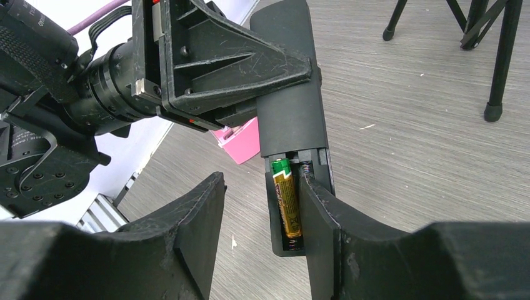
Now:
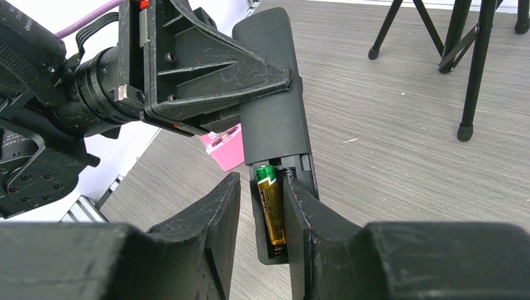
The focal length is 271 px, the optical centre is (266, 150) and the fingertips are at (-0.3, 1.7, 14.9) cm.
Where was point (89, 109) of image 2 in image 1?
[102, 106]
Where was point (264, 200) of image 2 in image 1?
[279, 193]
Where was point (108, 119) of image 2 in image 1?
[121, 116]
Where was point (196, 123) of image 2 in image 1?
[212, 117]
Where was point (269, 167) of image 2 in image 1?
[285, 160]
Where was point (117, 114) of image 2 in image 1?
[130, 111]
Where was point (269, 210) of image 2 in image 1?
[284, 204]
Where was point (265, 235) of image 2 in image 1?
[280, 228]
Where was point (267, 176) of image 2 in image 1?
[282, 169]
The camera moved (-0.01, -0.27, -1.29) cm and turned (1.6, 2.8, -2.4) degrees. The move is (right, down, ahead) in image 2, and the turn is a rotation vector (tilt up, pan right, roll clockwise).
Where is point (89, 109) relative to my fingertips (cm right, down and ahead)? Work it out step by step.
In image 1: (102, 106)
Lens distortion: too large to triangulate
Estimated depth ≈ 20.7 cm
Right of the camera ≈ -13.7 cm
Down from the camera ≈ -3.2 cm
Offset = (right, down, depth) − fingertips = (-13.7, -3.2, 20.7) − (-0.3, 1.7, 14.9) = (-13.4, -4.9, 5.8) cm
Would the fingertips close on that exact spot? no
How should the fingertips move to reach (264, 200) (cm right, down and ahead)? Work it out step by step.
In image 1: (279, 193)
Lens distortion: small
With the camera's turn undone = (279, 193) rotated by (-1.6, -2.8, 2.4) degrees = (264, 201)
Parallax in y = 201 − 200 = 1 px, too small to triangulate
Estimated depth ≈ 14.8 cm
Right of the camera = (x − centre x) × depth ÷ focal length = (264 − 266) × 14.8 ÷ 271 = -0.1 cm
Down from the camera = (y − centre y) × depth ÷ focal length = (200 − 150) × 14.8 ÷ 271 = 2.7 cm
Offset = (right, down, depth) − fingertips = (-0.1, 2.7, 14.8) − (-0.3, 1.7, 14.9) = (0.2, 1.0, -0.1) cm
Would the fingertips close on that exact spot? yes
